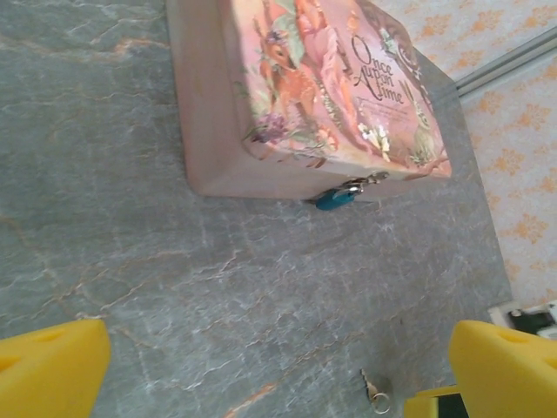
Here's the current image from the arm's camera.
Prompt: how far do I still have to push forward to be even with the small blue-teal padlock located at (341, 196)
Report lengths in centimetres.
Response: 19.4

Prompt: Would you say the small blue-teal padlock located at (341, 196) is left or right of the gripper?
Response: right

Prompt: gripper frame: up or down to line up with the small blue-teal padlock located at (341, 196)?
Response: down

